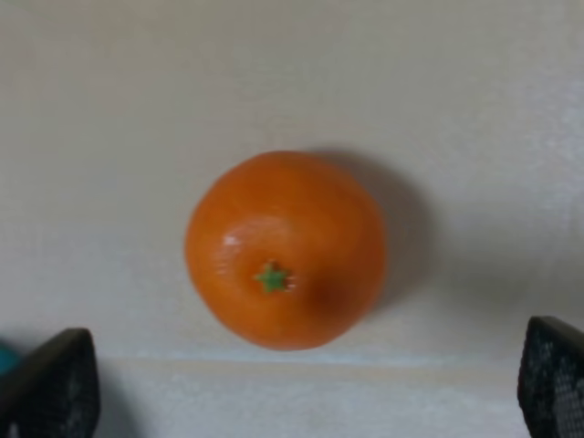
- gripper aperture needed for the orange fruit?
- 7.0 centimeters.
